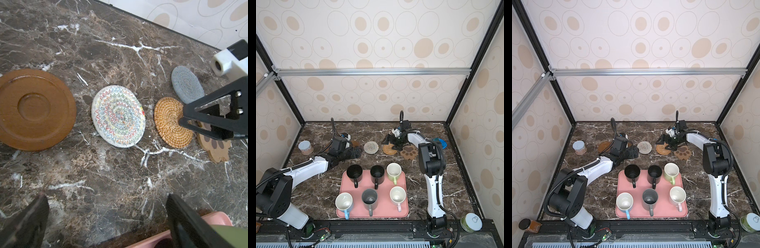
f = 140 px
1. The cream woven coaster @ [118, 117] is how far from the camera (cm)?
About 24.1 cm
2. Is the separation between the paw-shaped coaster @ [216, 148] and the camera under 90 cm? (yes/no)
Yes
3. Is it the case that the grey-blue coaster @ [187, 85] lies farther from the camera than the rattan coaster @ [168, 122]? (yes/no)
Yes
4. does the spot at [118, 163] sit closer to the lens than the spot at [140, 27] does
(yes/no)
Yes
5. The spot at [142, 31] further away than the spot at [103, 163]? (yes/no)
Yes
